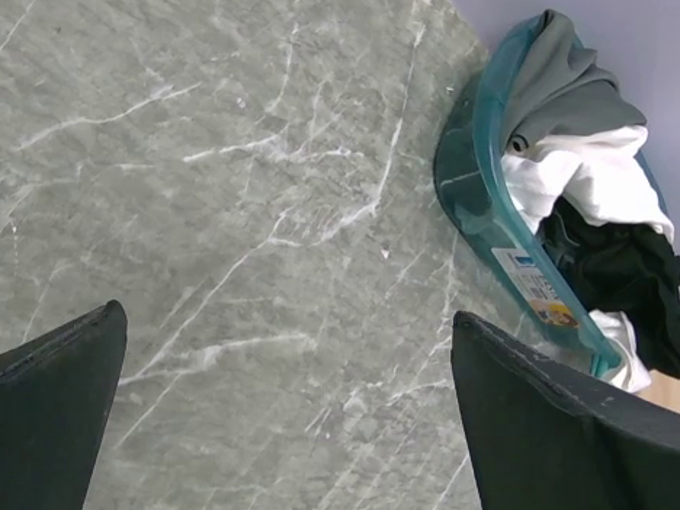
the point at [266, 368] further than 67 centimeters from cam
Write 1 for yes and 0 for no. 0
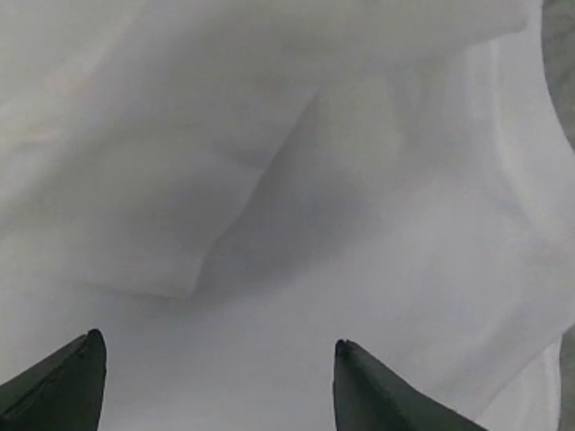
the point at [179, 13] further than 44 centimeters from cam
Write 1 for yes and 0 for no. 0
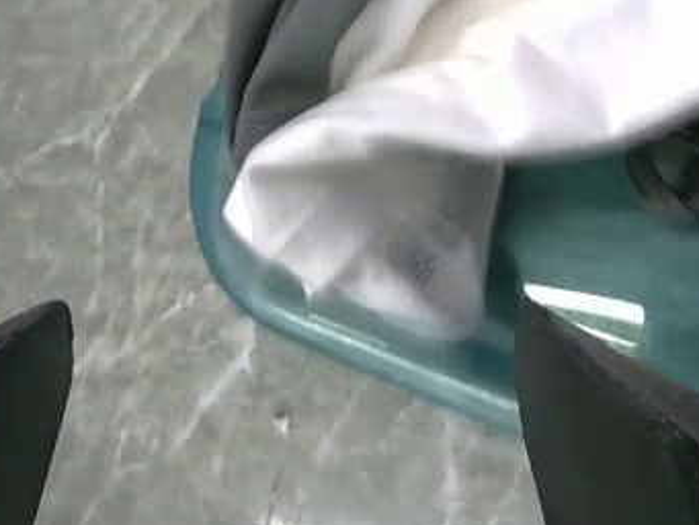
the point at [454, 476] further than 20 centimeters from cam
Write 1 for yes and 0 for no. 1
